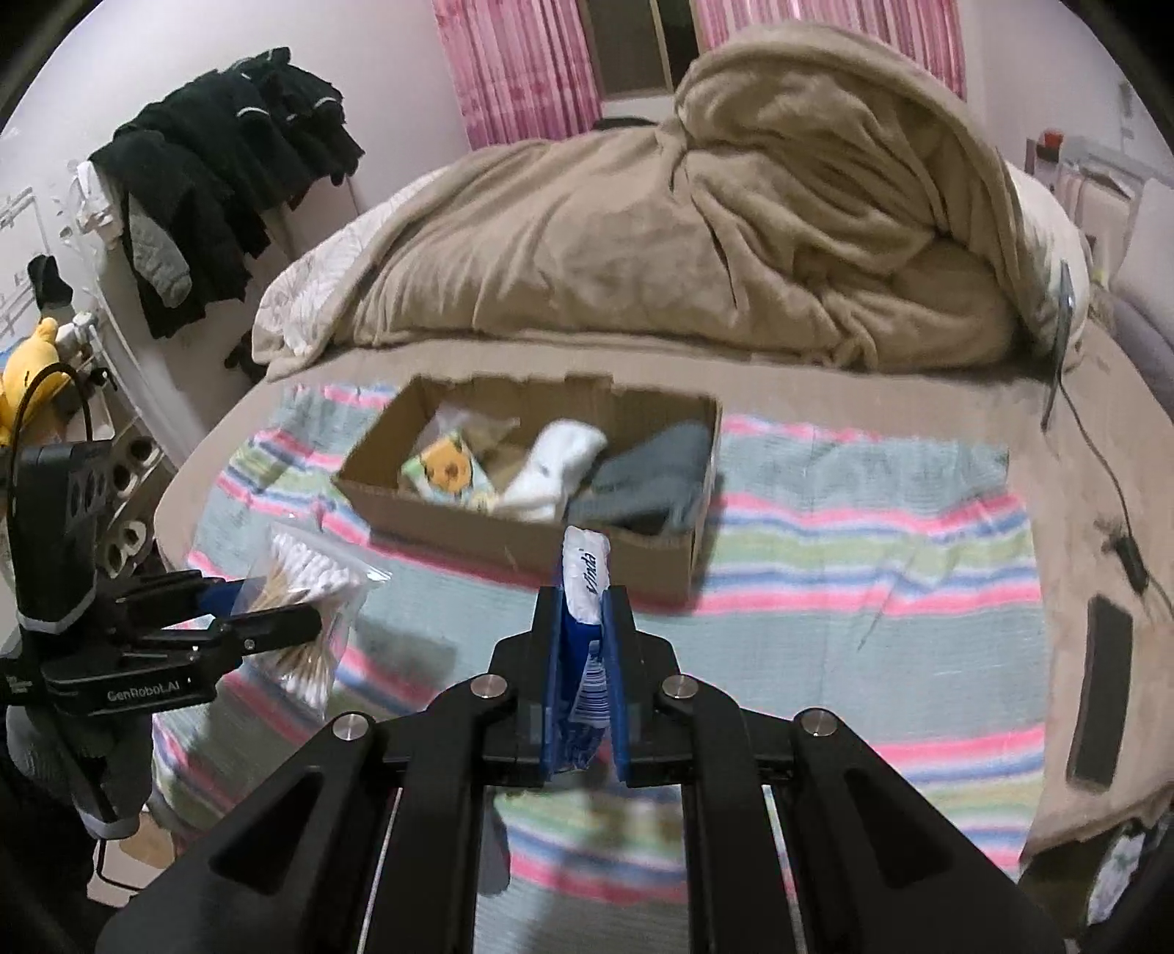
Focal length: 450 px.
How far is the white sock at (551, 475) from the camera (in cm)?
31.5
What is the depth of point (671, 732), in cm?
6.9
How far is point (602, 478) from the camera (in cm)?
33.0
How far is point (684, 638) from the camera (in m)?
0.24
